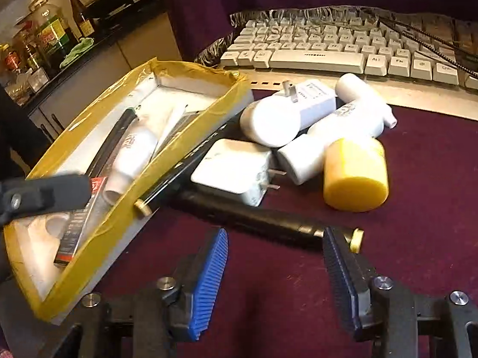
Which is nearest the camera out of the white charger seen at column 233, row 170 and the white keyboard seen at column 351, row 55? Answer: the white charger
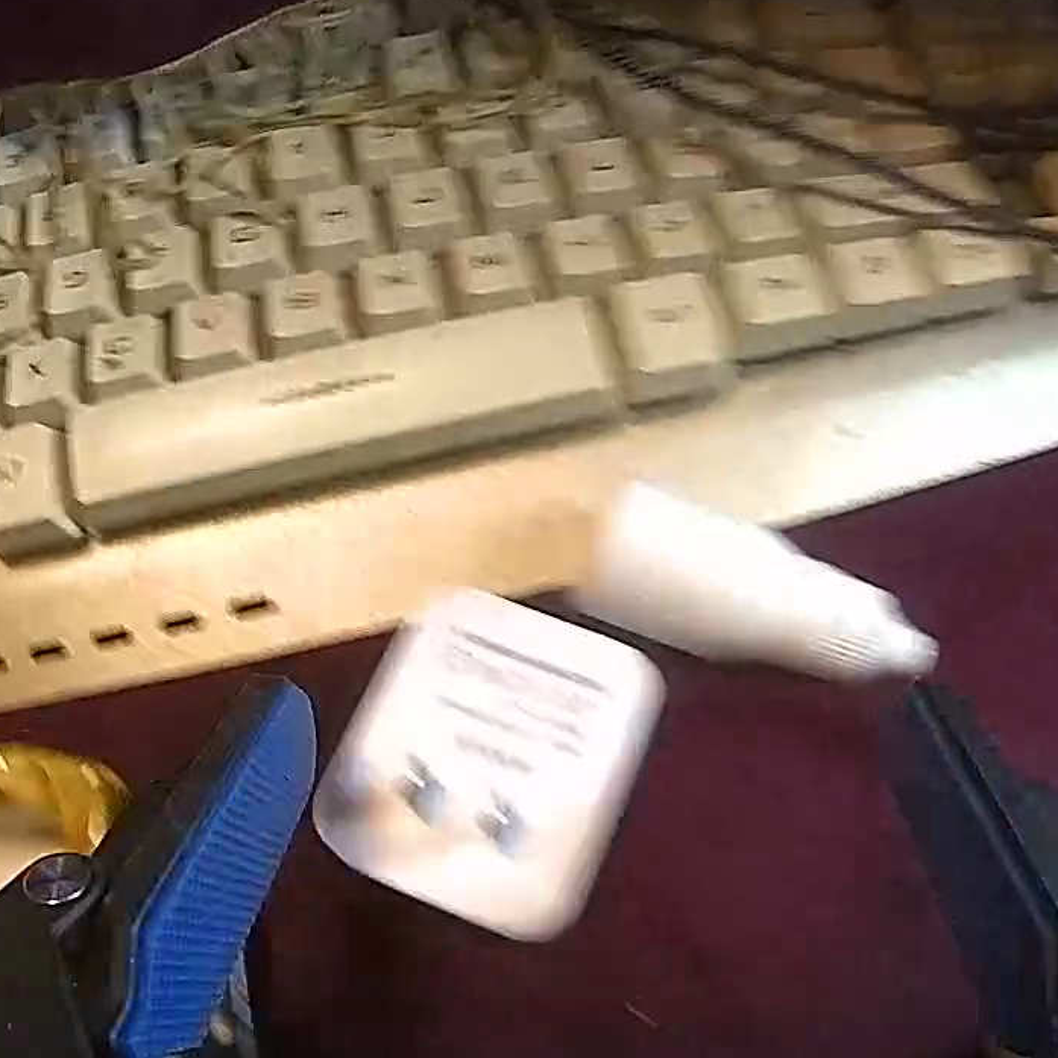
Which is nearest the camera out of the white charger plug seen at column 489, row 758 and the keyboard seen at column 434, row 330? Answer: the white charger plug
